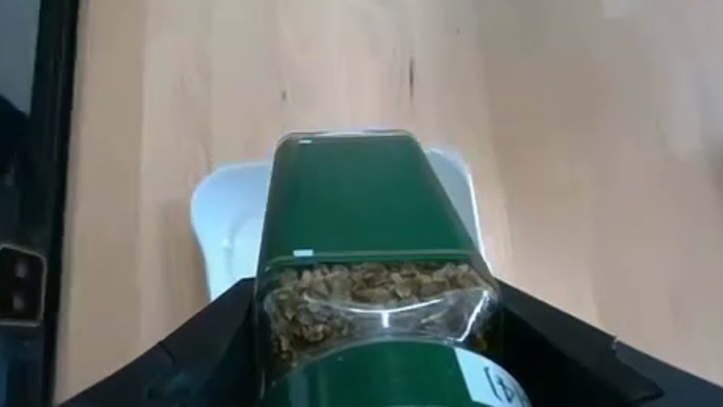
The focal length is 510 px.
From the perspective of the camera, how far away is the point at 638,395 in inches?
2.48

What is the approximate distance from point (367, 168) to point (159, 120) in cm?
25.2

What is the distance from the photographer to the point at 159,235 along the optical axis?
31.2cm

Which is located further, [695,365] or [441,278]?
[695,365]

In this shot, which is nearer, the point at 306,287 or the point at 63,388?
the point at 306,287

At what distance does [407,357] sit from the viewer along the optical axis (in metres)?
0.07

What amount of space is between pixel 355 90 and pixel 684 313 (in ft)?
0.82

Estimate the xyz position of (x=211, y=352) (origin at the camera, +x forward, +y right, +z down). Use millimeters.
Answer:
(69, -21, 21)

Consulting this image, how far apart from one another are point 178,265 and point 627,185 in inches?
11.53

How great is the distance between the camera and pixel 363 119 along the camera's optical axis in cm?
34.5

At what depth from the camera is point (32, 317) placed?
0.27 m

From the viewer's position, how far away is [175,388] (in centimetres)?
5.9

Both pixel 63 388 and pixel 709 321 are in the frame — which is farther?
pixel 709 321

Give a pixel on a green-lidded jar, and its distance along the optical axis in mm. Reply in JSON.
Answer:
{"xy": [375, 284], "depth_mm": 85}

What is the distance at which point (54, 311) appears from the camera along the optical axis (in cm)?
29.1

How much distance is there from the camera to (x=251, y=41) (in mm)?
353

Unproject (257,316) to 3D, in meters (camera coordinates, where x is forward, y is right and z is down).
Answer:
(0.084, -0.018, 0.019)

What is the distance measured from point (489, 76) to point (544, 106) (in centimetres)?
4.2
